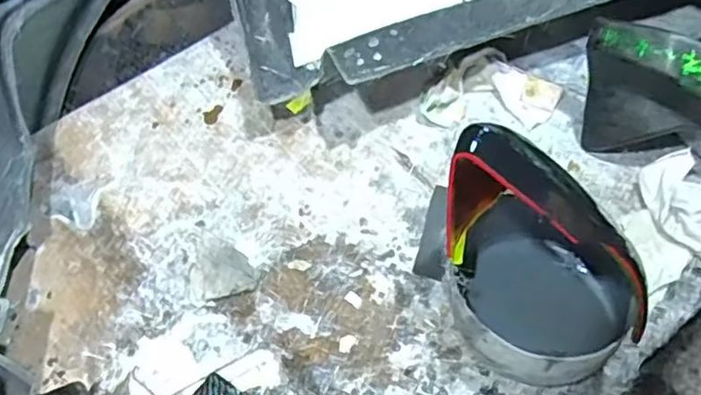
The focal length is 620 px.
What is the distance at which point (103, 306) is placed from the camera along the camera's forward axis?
2.293 feet

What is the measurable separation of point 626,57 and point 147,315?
596 mm

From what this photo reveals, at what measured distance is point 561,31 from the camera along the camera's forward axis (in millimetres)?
821

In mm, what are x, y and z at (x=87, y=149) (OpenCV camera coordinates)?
(-338, -62, 800)

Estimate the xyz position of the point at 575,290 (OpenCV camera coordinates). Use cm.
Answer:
(23.9, 9.9, 66.4)

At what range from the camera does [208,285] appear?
2.324ft

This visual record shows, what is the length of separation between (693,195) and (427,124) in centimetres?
31.1

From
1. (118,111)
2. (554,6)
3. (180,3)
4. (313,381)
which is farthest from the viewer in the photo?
(180,3)

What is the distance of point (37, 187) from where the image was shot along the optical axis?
2.527 feet

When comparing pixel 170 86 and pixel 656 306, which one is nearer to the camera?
pixel 656 306

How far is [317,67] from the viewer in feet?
2.49

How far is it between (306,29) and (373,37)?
0.306 feet

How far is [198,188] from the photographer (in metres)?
0.76

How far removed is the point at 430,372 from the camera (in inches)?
25.50

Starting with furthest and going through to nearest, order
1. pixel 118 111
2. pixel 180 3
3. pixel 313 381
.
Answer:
pixel 180 3 > pixel 118 111 > pixel 313 381

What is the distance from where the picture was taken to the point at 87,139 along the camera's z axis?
808 millimetres

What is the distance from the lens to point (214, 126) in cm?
80.7

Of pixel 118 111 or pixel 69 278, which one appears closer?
pixel 69 278

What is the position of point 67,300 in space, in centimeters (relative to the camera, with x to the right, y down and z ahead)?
(-31.9, 11.6, 69.9)

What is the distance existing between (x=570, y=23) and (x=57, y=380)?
2.441 ft

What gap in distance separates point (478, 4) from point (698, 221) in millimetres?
347

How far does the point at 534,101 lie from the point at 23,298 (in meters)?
0.66

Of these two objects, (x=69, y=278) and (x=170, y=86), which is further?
(x=170, y=86)
